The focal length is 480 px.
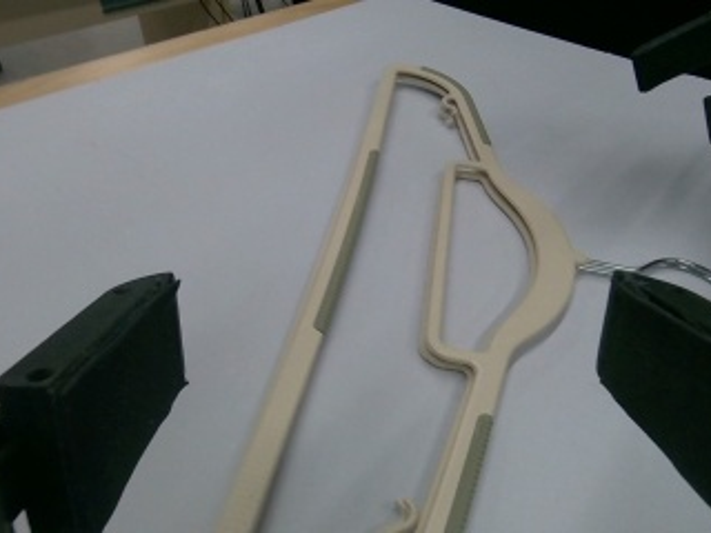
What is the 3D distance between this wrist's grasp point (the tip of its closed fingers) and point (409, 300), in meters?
0.12

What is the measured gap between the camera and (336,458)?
177mm

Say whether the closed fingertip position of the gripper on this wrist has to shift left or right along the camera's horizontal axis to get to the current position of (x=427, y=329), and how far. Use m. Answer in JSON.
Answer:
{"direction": "right", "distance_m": 0.026}

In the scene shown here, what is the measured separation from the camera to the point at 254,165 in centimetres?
31.3

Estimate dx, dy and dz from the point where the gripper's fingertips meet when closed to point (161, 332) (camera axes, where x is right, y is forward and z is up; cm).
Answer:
(-4.0, -2.9, -0.4)

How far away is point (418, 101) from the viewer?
38.8cm

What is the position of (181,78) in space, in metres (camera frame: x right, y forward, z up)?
(-0.147, 0.402, 0.159)

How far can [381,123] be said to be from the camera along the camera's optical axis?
347 mm

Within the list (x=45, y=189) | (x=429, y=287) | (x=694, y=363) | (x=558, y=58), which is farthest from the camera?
(x=558, y=58)

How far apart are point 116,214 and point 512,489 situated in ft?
0.80

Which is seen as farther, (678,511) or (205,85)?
(205,85)

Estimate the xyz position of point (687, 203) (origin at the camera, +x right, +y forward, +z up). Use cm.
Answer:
(20.4, 30.1, 3.9)

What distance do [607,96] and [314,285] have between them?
0.32 meters

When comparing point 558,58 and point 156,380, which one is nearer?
point 156,380

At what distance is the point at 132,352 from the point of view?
7.5cm

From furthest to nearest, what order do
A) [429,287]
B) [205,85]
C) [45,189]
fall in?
[205,85] > [45,189] > [429,287]

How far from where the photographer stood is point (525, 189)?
300 mm

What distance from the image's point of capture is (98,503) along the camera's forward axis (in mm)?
68

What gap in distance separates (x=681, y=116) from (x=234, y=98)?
0.35 metres

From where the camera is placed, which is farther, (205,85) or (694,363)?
(205,85)

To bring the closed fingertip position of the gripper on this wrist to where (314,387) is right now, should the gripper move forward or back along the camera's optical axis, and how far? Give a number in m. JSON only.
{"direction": "forward", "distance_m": 0.084}

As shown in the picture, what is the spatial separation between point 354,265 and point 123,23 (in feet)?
7.68

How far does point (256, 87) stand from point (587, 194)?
0.869 ft

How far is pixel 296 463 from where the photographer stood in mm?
175

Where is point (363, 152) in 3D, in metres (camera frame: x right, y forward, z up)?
(0.005, 0.317, 0.075)

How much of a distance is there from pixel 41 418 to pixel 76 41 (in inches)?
94.10

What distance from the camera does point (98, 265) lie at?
0.24m
